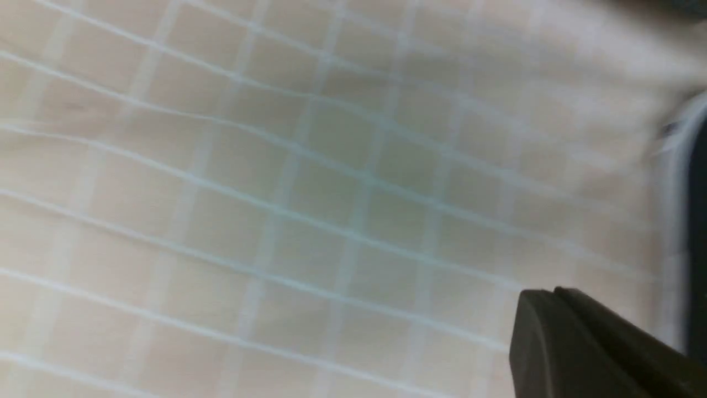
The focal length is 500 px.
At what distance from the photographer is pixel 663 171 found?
1.177 ft

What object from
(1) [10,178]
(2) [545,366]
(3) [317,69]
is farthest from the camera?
(3) [317,69]

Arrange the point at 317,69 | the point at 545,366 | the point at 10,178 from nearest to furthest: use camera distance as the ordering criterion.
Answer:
the point at 545,366, the point at 10,178, the point at 317,69

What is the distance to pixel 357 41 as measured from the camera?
33.7cm

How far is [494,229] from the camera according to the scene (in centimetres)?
32.0

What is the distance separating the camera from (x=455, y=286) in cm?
30.4

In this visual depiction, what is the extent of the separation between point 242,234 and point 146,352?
0.258 ft

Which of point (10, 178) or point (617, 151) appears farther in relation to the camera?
point (617, 151)

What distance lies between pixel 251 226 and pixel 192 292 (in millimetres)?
48

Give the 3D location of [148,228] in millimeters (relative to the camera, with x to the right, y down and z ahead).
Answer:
(-115, 13, 276)

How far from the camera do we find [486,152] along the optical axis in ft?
1.087

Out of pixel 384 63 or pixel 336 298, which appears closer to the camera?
pixel 336 298

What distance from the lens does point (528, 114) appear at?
13.65 inches

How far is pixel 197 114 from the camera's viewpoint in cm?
29.8

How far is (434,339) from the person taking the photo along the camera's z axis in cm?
29.3

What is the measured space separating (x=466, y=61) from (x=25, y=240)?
29.0 cm

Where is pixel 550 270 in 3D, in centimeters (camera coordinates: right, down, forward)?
(12.4, 4.2, 31.9)

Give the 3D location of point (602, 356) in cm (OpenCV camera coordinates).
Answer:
(4.2, 2.6, 8.5)

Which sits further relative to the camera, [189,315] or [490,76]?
[490,76]

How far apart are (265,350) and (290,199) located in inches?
3.42

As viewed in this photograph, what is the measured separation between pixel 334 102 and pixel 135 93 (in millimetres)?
118

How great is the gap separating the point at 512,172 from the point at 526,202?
22 millimetres

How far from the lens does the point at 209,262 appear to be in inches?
10.97
